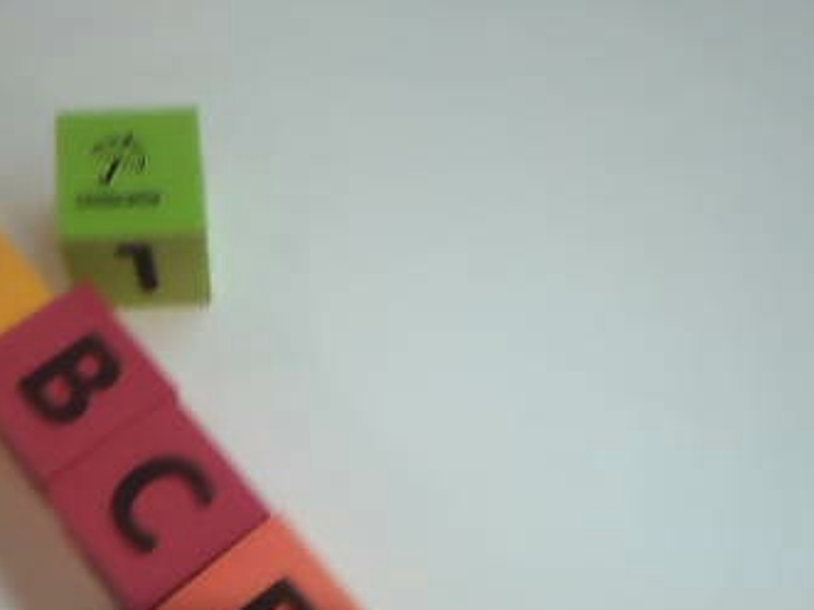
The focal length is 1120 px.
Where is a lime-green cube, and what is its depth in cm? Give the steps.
Pixel: (131, 190)
Endpoints: (124, 112), (137, 304)
Size in the image = sqrt((137 - 124)**2 + (304 - 112)**2) = 192 px
Physical size ~ 6.8 cm
Depth = focal length * physical size / size in the image = 1120 * 6.8 / 192 = 39.7 cm
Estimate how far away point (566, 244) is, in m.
0.44
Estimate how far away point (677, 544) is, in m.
0.40
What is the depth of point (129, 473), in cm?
34.3
